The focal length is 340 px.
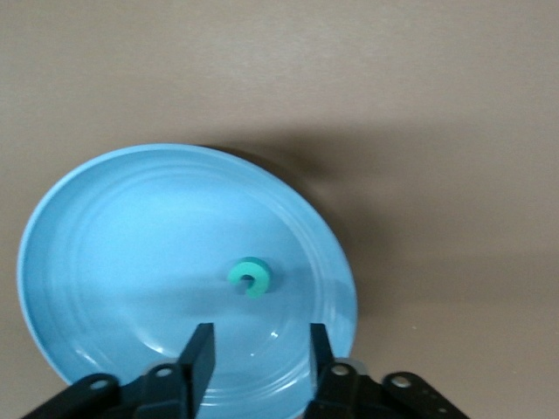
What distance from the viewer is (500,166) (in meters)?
0.186

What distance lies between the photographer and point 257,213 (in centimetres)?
19.4

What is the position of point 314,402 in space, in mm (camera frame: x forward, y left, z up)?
(92, -9, -52)

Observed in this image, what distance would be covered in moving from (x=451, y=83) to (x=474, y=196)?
65 millimetres

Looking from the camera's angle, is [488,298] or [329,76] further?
[488,298]

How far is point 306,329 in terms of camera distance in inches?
8.40

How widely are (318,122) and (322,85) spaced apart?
19 mm

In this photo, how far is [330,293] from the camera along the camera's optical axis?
0.654 feet

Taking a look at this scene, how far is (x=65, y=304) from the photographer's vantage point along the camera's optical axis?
21.0cm

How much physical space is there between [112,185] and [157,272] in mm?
60

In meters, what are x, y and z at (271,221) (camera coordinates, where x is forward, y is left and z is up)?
(0.194, 0.006, -0.005)

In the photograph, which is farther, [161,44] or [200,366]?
[161,44]

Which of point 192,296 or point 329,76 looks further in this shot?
point 192,296

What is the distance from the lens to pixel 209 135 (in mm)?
189

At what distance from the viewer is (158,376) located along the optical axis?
4.42 inches

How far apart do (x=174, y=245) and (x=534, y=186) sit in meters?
0.211

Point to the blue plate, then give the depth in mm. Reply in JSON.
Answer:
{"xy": [106, 263], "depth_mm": 210}

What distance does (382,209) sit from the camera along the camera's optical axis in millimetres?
197
